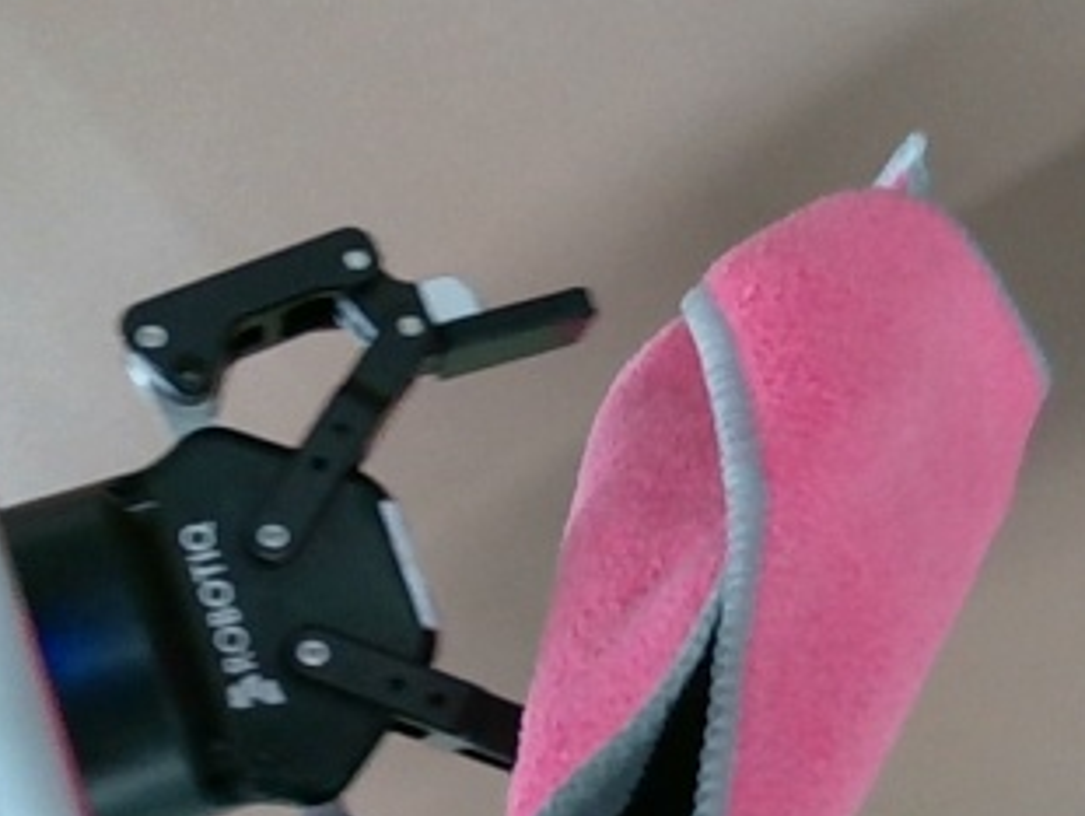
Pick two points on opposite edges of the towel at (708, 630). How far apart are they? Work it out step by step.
Actual span ≈ 4.8 cm
Edges: (562, 557), (900, 726)
Span in the image = √((900 - 562)² + (726 - 557)²) = 378 px
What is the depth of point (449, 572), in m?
0.70
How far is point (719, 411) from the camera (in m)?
0.17
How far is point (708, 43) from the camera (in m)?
0.51
